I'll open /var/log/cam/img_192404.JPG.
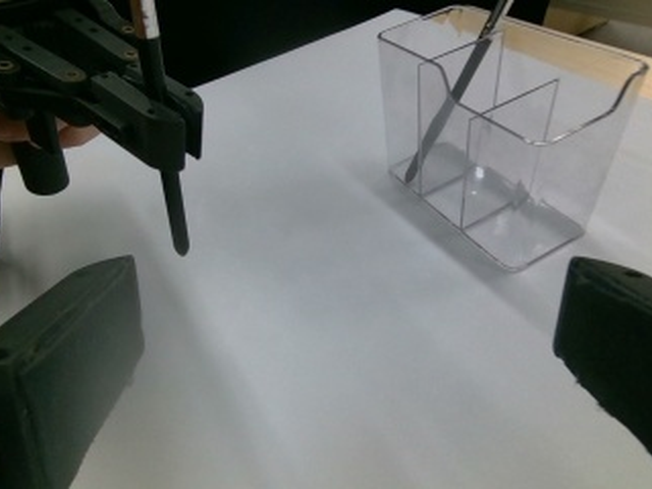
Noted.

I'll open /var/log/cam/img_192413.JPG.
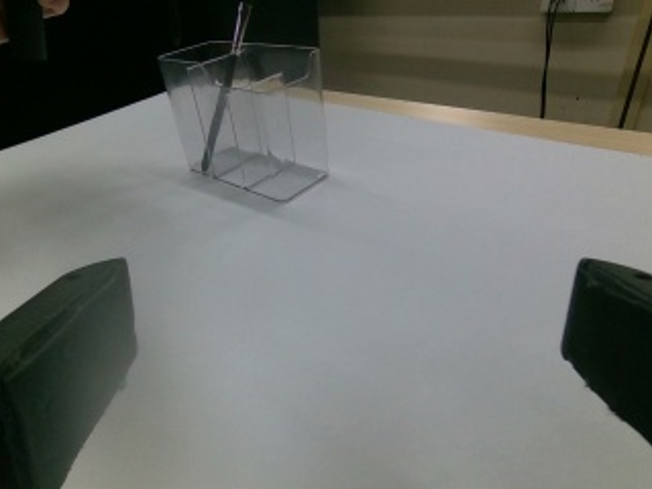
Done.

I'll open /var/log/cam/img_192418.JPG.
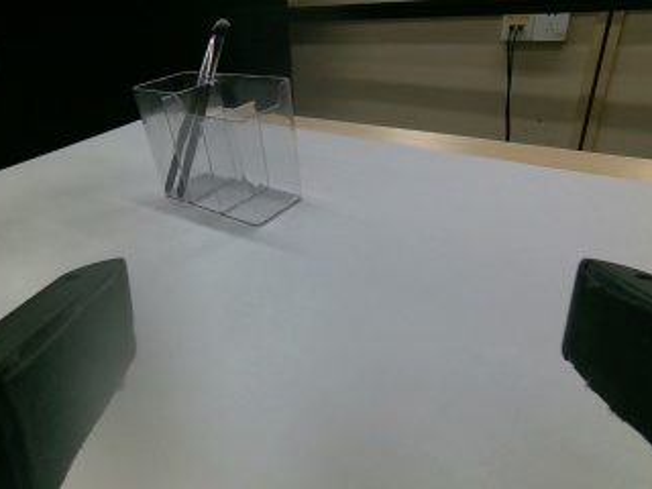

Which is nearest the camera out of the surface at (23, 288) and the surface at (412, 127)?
the surface at (23, 288)

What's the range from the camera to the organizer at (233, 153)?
31.7 cm

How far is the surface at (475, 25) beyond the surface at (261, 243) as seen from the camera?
101.2 cm

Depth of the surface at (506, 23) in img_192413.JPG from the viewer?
131.8 cm

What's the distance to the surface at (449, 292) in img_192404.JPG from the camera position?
24.9 cm

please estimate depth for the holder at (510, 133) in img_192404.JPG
20.2 cm

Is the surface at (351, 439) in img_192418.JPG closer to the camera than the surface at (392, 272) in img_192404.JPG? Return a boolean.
true

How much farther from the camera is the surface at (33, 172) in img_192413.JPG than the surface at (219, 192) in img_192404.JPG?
9.1 cm

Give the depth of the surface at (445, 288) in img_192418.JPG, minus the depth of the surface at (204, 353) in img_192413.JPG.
4.4 cm

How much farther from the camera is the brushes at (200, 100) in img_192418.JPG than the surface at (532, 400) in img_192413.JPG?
17.9 cm

